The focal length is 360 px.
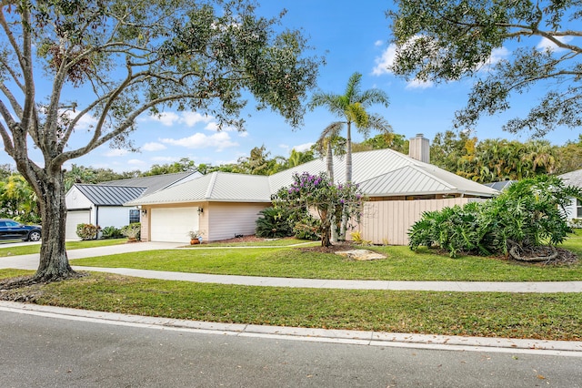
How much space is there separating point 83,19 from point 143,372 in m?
6.62

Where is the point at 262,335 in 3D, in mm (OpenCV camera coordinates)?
(-420, 2072, 5328)

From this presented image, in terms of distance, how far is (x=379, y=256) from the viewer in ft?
36.2

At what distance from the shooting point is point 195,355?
15.1 feet

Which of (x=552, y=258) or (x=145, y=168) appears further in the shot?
(x=145, y=168)

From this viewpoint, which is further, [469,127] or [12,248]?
[12,248]

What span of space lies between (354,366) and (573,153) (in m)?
45.1

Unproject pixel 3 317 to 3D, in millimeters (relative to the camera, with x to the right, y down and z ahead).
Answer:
(-5172, 2214, 6535)

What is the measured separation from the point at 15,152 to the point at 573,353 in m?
11.3

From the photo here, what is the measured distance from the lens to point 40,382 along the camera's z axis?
3.90 m

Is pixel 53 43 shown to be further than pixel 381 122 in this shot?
No

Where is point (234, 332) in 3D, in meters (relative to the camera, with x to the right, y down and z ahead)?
(-0.86, 2.09, 5.49)

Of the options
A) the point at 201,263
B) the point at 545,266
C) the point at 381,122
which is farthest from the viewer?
the point at 381,122

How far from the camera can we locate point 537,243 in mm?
9789

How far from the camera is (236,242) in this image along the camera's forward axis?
18.1 m

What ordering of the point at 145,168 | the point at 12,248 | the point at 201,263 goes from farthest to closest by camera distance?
the point at 145,168
the point at 12,248
the point at 201,263

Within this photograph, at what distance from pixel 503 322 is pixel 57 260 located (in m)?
9.76

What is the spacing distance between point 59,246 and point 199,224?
10461 millimetres

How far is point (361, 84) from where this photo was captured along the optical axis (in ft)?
47.6

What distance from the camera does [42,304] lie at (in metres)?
7.40

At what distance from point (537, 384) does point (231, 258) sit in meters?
9.70

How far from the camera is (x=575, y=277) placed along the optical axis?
26.7 feet

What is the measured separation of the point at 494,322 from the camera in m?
5.40
